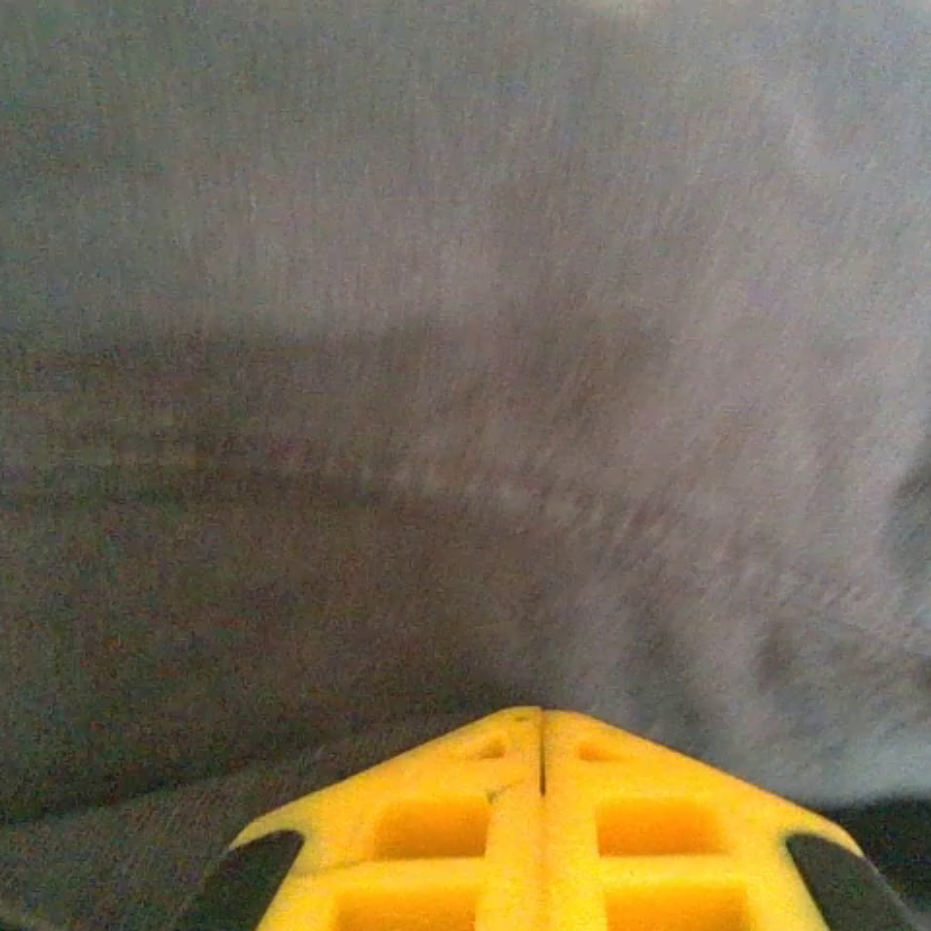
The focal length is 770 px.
Prompt: For the hand to aim right at the dark grey t-shirt at (493, 352), up or down according to its camera?
Response: up

Prompt: How far is the dark grey t-shirt at (493, 352) from me, looking through this camera? Round it.
Response: 0.10 m

